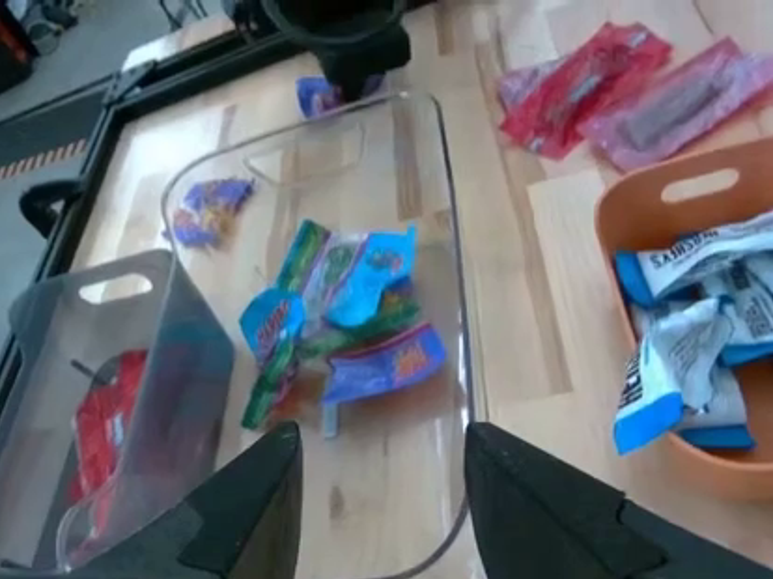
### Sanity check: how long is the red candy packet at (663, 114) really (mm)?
111 millimetres

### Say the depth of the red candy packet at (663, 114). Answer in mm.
371 millimetres

